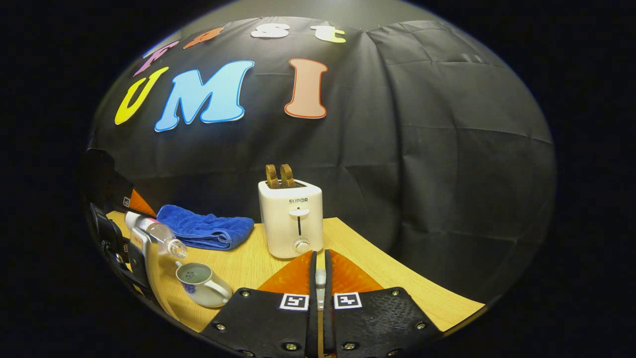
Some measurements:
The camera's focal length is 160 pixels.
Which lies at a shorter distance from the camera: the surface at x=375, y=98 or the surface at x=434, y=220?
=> The surface at x=434, y=220.
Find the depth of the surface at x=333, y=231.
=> ~0.447 m.
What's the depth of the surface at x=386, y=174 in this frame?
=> ~0.510 m.
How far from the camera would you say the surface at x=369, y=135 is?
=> ~0.532 m.
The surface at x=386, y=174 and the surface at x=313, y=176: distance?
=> ~0.255 m.
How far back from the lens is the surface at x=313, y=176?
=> ~0.553 m.
